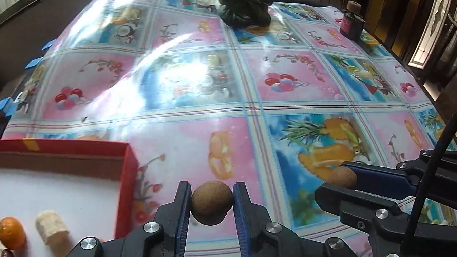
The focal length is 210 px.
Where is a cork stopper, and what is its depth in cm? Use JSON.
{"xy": [353, 7], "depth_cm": 32.0}
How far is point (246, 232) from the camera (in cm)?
7.8
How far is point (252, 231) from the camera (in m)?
0.078
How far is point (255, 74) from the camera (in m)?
0.269
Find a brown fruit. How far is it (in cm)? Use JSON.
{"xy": [212, 200], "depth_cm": 10.9}
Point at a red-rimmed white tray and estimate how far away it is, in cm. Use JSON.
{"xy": [84, 180], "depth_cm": 17.5}
